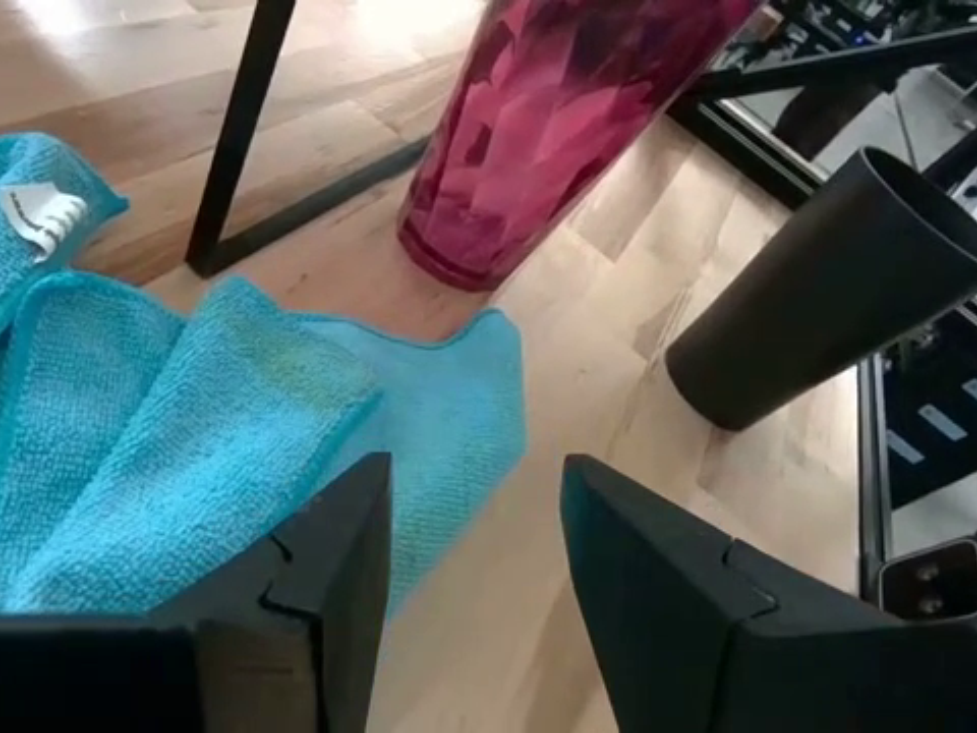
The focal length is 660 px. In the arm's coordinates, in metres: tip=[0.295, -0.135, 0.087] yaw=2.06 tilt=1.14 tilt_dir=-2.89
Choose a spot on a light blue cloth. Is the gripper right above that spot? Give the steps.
Light blue cloth: pixel (76, 408)
Where the gripper would land: (295, 669)
Error right in the image ≈ -0.074 m
Error up in the image ≈ 0.052 m
Image right, in the arm's axes = (cos(yaw), sin(yaw)) = (cos(2.06), sin(2.06)) = (-0.470, 0.883)
Image up, in the arm's axes = (-sin(yaw), cos(yaw)) = (-0.883, -0.470)
Move = error right × image right + error up × image up = -0.074 × (-0.470, 0.883) + 0.052 × (-0.883, -0.470) = (-0.011, -0.090) m
Goal = tip + move = (0.295, -0.135) + (-0.011, -0.090) = (0.284, -0.225) m
Distance to move = √((-0.011)² + (-0.090)²) = 0.091 m
Lined up (within 0.02 m)? 0.091 ≥ 0.02, so no
